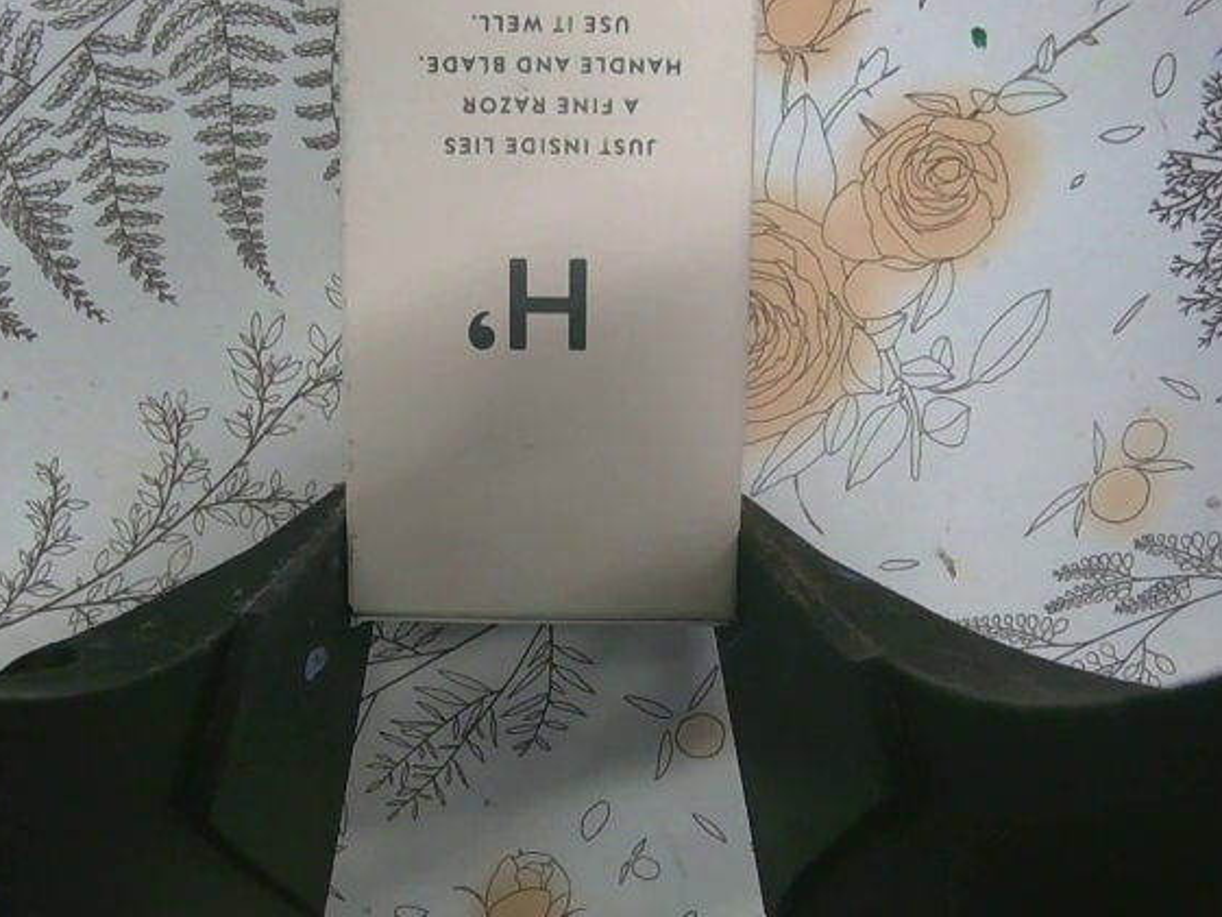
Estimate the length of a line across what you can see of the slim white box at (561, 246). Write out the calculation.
Actual span ≈ 5.5 cm
Endpoints: (345, 246), (748, 246)
Span in the image = 748 − 345 = 403 px
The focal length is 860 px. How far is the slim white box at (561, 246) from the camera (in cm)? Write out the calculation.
Depth = focal length × actual span / span in the image = 860 × 5.5 / 403 = 11.7 cm
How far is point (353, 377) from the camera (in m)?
0.12
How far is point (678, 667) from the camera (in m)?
0.16
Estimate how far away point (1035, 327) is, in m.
0.15
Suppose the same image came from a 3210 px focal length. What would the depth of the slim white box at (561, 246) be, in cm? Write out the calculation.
Depth = focal length × actual span / span in the image = 3210 × 5.5 / 403 = 43.8 cm
